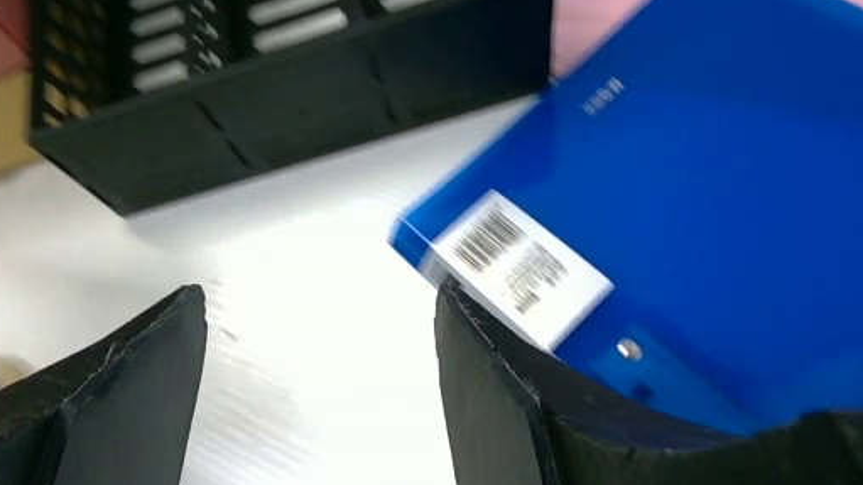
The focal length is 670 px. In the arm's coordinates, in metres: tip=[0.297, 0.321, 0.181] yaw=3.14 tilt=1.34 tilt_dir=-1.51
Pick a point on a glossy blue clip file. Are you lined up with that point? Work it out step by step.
Glossy blue clip file: at (694, 159)
Spot straight below the gripper: (430, 422)
Offset right in the image: about 0.133 m
Offset up in the image: about 0.114 m
Image right, in the arm's axes = (cos(yaw), sin(yaw)) = (cos(3.14), sin(3.14)) = (-1.000, 0.002)
Image up, in the arm's axes = (-sin(yaw), cos(yaw)) = (-0.002, -1.000)
Move = offset right * image right + offset up * image up = 0.133 * (-1.000, 0.002) + 0.114 * (-0.002, -1.000) = (-0.133, -0.114) m
Goal = tip + move = (0.297, 0.321) + (-0.133, -0.114) = (0.164, 0.207) m
Distance to move = sqrt((-0.133)^2 + (-0.114)^2) = 0.175 m
Lined up (within 0.02 m)? 0.175 >= 0.02, so no
